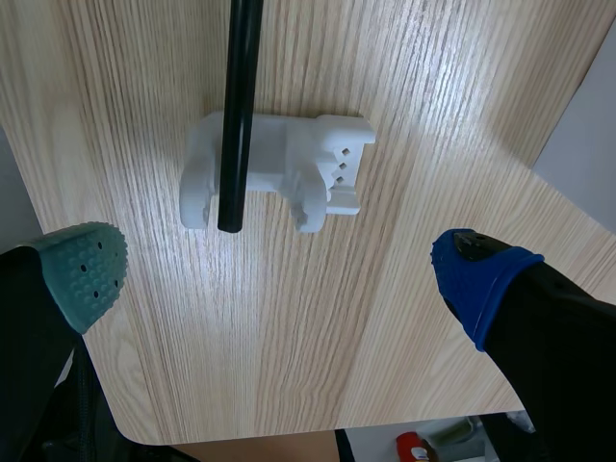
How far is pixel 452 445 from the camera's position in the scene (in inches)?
94.32

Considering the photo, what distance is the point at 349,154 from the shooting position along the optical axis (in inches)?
7.26

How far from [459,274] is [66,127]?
18.4 centimetres

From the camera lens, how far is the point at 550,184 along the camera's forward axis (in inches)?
8.43

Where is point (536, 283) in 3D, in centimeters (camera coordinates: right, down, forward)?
(4.4, 1.1, 7.5)

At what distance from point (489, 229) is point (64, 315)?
0.24 meters

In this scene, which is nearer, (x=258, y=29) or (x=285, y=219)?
(x=258, y=29)

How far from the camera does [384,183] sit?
21.9 centimetres

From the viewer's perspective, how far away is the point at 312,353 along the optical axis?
0.31 m

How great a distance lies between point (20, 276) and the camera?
0.08 metres

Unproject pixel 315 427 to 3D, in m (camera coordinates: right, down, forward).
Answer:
(0.001, 0.208, 0.391)

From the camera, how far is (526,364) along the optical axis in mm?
77

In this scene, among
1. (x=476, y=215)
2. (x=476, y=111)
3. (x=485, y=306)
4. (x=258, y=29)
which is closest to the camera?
(x=485, y=306)

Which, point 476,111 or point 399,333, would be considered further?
point 399,333

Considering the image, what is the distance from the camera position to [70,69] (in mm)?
162

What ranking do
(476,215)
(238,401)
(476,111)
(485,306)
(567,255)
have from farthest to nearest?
(238,401)
(567,255)
(476,215)
(476,111)
(485,306)

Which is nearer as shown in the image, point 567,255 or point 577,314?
point 577,314

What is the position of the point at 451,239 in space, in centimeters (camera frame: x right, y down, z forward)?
(3.6, 0.3, 9.8)

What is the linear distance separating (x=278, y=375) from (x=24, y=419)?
255 millimetres

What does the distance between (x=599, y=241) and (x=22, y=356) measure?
336 millimetres

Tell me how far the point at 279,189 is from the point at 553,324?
136 millimetres

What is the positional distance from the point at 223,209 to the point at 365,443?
2.60m

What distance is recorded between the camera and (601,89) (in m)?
0.18
